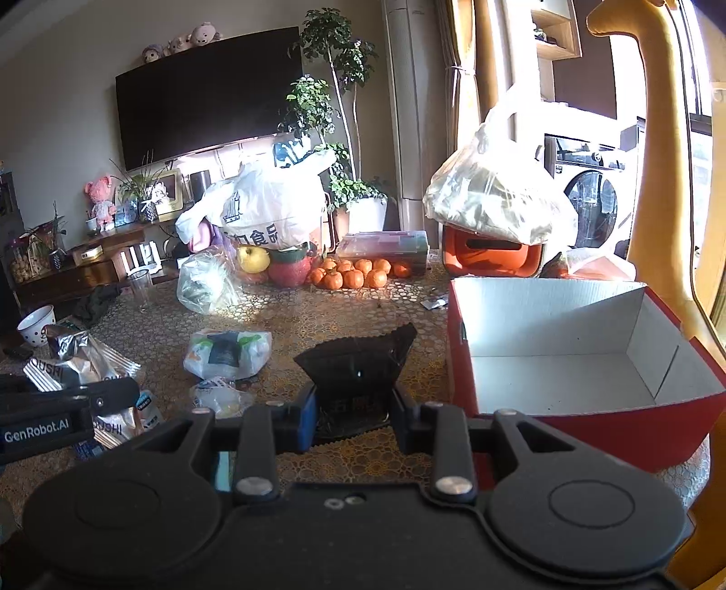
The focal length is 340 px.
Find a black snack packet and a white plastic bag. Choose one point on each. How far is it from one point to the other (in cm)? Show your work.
Black snack packet: at (354, 373), depth ≈ 12.4 cm
White plastic bag: at (492, 189), depth ≈ 48.4 cm
Offset in the image plane ≈ 30.7 cm
Depth offset = 48.4 - 12.4 = 36.0 cm
Distance = √(offset in the image plane² + depth offset²) = √(30.7² + 36.0²) = 47.3 cm
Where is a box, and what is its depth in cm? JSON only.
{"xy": [596, 359], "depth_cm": 36.7}
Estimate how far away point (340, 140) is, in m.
1.671
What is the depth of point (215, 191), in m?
0.546
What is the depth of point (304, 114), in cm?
152.0
